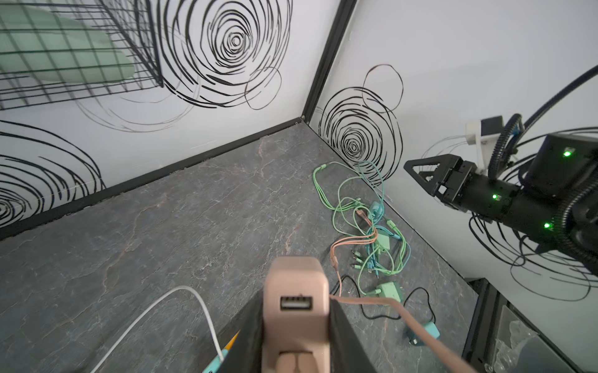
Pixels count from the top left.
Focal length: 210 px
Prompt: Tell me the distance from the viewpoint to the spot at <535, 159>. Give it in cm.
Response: The spot at <535, 159> sits about 27cm away.

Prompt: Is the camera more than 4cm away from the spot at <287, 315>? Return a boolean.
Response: true

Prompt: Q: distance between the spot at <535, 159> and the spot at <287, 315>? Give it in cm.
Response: roughly 37cm

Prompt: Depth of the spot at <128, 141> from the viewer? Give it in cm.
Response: Depth: 43cm.

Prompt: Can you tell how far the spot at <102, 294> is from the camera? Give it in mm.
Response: About 340mm from the camera.

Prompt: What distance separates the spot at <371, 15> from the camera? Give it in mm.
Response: Somewhere near 533mm.

